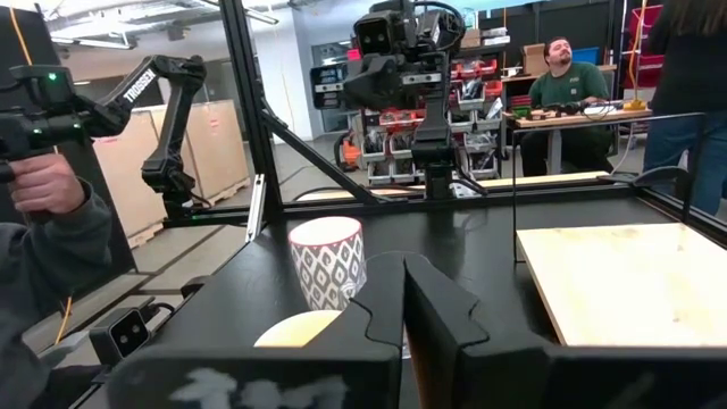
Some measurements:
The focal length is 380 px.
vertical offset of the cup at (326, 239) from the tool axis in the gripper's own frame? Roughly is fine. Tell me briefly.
It's 8 cm down.
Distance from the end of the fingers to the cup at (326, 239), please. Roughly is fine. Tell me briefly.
The cup at (326, 239) lies roughly 21 cm from the fingertips.
